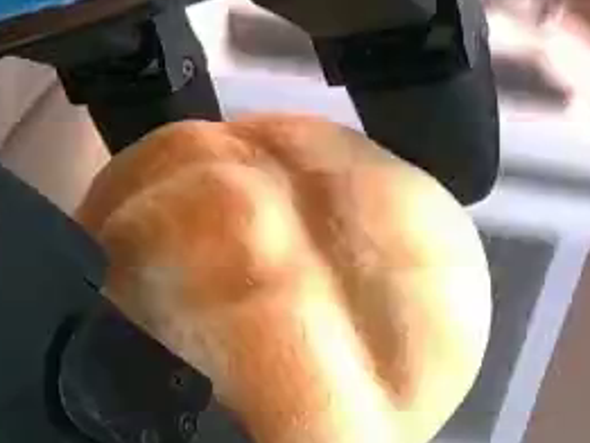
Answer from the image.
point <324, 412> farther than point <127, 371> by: 2.1 centimeters
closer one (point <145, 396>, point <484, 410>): point <145, 396>
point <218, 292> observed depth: 12.6 centimeters
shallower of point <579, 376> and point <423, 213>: point <423, 213>
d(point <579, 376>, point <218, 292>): 202.2 centimeters
